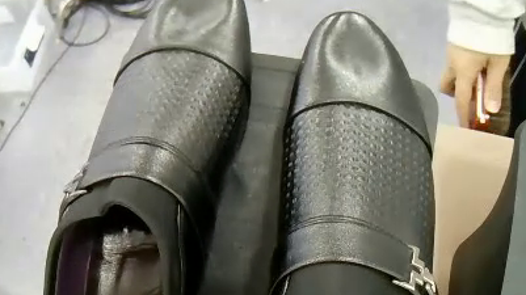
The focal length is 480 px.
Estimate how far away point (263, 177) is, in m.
0.288
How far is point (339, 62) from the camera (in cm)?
25.3
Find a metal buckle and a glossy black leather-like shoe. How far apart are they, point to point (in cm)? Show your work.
Metal buckle: pixel (423, 282), depth ≈ 19.9 cm
Glossy black leather-like shoe: pixel (137, 210), depth ≈ 20.1 cm
Offset across the image ≈ 13.0 cm
Depth offset = 20.1 - 19.9 = 0.2 cm
Total distance = sqrt(offset across the image^2 + depth offset^2) = sqrt(13.0^2 + 0.2^2) = 13.0 cm
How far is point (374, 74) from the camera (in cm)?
24.9
